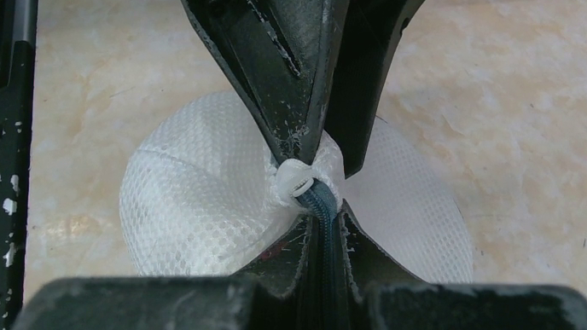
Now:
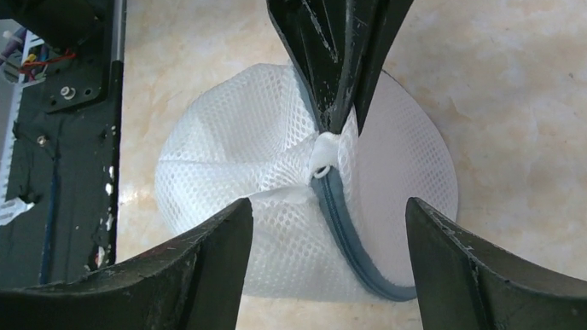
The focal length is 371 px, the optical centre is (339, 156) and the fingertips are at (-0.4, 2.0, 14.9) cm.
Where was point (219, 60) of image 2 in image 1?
[185, 59]
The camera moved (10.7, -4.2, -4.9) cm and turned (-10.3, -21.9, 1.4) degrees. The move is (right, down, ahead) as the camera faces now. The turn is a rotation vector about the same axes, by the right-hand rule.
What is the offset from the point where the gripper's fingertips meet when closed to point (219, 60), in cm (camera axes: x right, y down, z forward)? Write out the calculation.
In image 1: (185, 59)
Lens distortion: small
With the camera's turn undone = (185, 59) rotated by (10.3, 21.9, -1.4) degrees = (328, -4)
Parallax in x = 328 - 219 = 109 px
Pixels from centre = 328 - 339 = -11 px
Depth = (focal length × move right - pixels from centre × move ahead) / parallax = (371 × 10.7 - (-11) × (-4.9)) / 109 = (3969.7 - 53.9) / 109 = 3915.8 / 109 = 35.9 cm
Right of the camera = (x - centre x) × depth / focal length = (219 - 339) × 35.9 / 371 = -11.6 cm
Down from the camera = (y - centre y) × depth / focal length = (60 - 156) × 35.9 / 371 = -9.3 cm
From the fingertips = (right, down, depth) - fingertips = (-11.6, -9.3, 35.9) - (-0.4, 2.0, 14.9) = (-11.2, -11.3, 21.0) cm
Between the fingers? no
